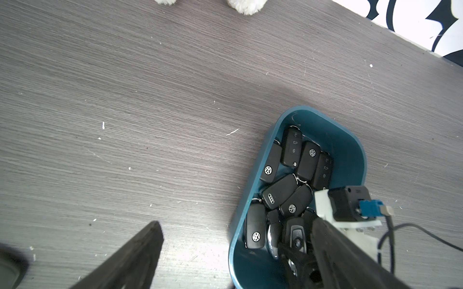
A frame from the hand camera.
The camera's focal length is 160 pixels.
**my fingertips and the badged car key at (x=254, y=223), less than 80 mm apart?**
No

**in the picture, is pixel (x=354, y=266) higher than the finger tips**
No

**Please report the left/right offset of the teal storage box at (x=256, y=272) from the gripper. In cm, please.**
Right by 3.2 cm

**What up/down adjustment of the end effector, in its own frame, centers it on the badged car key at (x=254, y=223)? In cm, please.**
Down by 12.8 cm

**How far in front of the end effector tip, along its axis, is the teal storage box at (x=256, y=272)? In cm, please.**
Around 6.5 cm

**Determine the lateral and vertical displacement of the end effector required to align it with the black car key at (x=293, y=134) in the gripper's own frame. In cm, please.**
Right by 10.0 cm; down by 2.9 cm

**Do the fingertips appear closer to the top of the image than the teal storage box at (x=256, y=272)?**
Yes

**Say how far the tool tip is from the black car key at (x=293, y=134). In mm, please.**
Around 214 mm

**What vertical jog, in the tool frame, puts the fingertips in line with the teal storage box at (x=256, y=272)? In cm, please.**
Down by 17.9 cm

